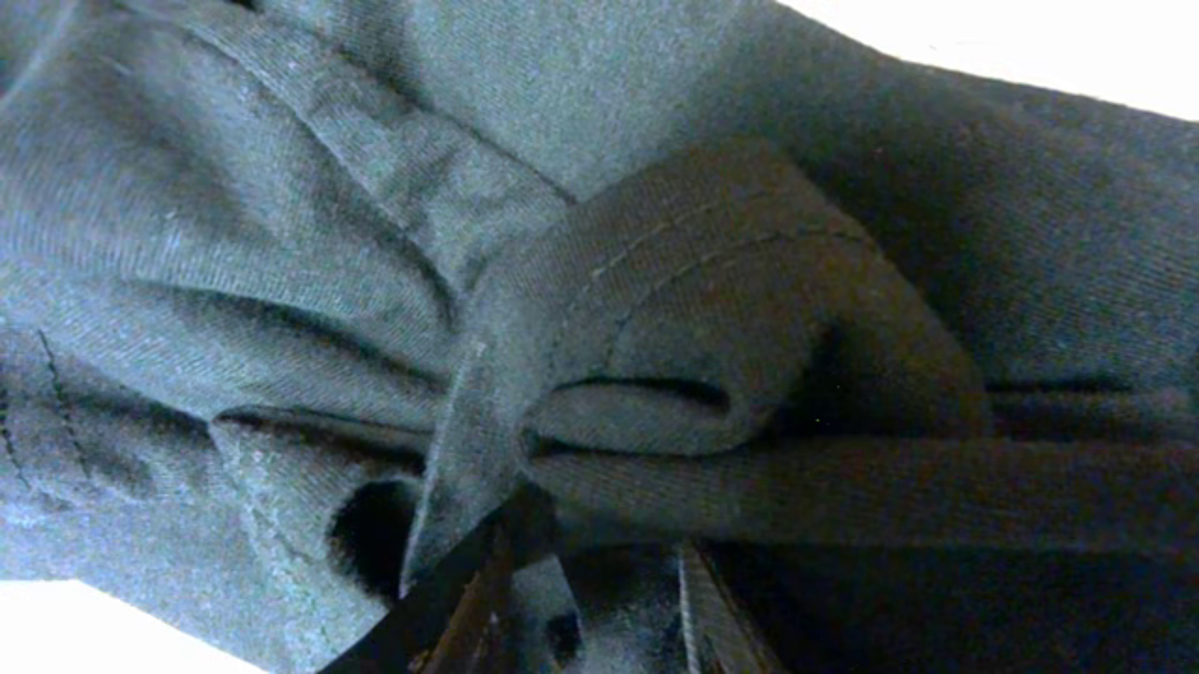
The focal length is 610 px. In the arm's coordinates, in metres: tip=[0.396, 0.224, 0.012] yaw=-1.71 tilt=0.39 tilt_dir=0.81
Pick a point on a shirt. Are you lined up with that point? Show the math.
Shirt: pixel (712, 356)
Where the gripper would land: (592, 557)
Error right in the image ≈ 0.018 m
Error up in the image ≈ 0.034 m
Image right, in the arm's axes = (cos(yaw), sin(yaw)) = (cos(-1.71), sin(-1.71)) = (-0.139, -0.990)
Image up, in the arm's axes = (-sin(yaw), cos(yaw)) = (0.990, -0.139)
Move = error right × image right + error up × image up = 0.018 × (-0.139, -0.990) + 0.034 × (0.990, -0.139) = (0.031, -0.023) m
Target = tip + move = (0.396, 0.224) + (0.031, -0.023) = (0.427, 0.201) m
Distance to move = √(0.031² + (-0.023)²) = 0.039 m
Lined up (within 0.02 m)? 0.039 ≥ 0.02, so no
